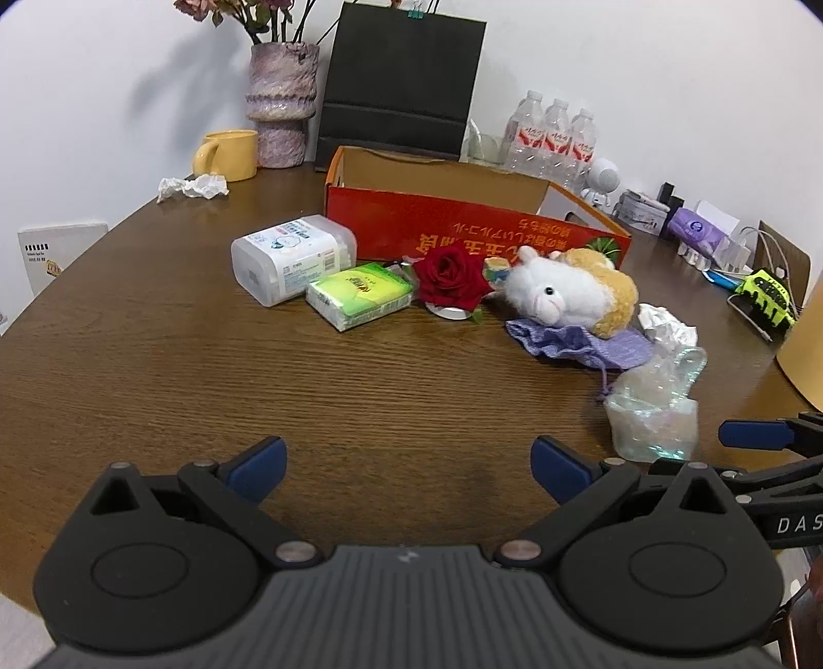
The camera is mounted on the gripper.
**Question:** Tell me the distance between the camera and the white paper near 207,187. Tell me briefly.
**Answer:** The depth is 462 millimetres.

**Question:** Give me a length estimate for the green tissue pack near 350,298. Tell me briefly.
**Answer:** 71 millimetres end to end.

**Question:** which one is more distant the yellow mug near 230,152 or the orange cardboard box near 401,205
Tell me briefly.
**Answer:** The yellow mug is further.

